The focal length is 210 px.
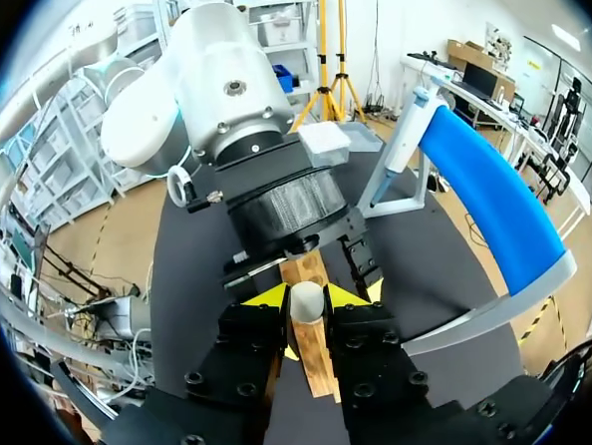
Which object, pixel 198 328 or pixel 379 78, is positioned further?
pixel 379 78

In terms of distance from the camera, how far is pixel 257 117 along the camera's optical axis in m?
0.137

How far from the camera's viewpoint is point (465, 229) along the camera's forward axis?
1168 millimetres

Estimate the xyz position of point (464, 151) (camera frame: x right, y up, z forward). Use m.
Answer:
(0.178, 0.073, 0.159)

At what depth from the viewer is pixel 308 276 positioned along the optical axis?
27.6cm

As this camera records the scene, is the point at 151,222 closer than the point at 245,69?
No

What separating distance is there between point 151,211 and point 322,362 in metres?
1.971

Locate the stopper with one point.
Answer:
[306,299]

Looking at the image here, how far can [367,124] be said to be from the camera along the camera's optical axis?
2101 mm

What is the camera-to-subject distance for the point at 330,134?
0.510 m

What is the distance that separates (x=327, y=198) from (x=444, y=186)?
1.828 metres

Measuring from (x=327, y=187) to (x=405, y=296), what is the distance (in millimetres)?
309

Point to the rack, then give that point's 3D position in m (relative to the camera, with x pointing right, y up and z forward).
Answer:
(309, 350), at (0.017, -0.192, 0.272)

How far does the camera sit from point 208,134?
0.437ft

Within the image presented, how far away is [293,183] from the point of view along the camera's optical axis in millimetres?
96

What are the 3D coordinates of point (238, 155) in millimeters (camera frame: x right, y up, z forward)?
(-43, 49, 145)

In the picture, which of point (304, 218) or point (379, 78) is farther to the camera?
point (379, 78)

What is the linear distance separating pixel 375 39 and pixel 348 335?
8.680 feet

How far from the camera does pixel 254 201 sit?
96mm
